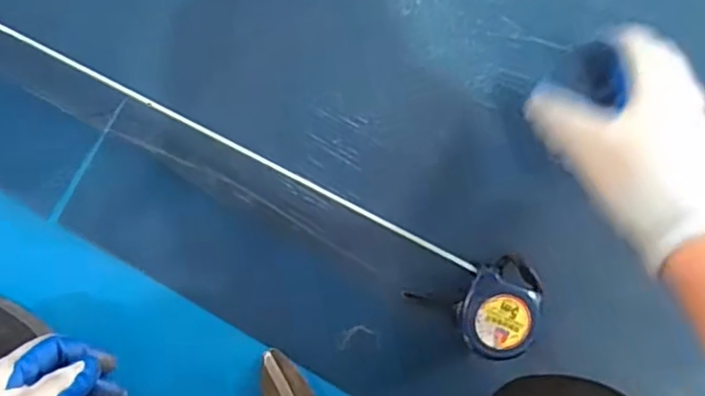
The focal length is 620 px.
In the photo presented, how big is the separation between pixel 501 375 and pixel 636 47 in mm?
269

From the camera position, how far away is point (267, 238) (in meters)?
0.503

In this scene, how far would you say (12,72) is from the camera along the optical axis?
443mm

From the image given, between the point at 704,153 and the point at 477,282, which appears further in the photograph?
the point at 477,282

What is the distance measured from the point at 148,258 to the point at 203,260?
4.6cm

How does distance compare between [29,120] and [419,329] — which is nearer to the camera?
[29,120]

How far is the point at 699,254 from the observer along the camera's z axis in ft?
1.120

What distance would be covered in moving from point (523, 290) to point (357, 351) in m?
0.141

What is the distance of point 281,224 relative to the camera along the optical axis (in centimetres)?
49.8

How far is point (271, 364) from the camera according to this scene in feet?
1.629

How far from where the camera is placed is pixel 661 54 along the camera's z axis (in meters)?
0.414

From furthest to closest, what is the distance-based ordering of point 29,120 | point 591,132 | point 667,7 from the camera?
1. point 667,7
2. point 29,120
3. point 591,132

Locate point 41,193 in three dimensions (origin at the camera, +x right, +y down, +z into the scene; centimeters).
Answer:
(-24.7, -0.3, 46.2)

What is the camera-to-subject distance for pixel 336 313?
51.9 cm

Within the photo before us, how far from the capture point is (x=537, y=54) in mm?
504

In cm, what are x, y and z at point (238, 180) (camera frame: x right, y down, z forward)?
(-9.2, -1.4, 48.5)

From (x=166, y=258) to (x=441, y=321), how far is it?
0.763 ft

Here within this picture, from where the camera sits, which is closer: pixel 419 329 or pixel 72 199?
pixel 72 199

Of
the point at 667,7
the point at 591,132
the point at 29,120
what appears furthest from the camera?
the point at 667,7

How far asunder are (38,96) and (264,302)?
9.69 inches

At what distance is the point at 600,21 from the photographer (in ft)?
1.684

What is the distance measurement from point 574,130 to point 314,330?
10.14 inches

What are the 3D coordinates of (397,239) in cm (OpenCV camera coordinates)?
(3.3, 3.3, 49.8)
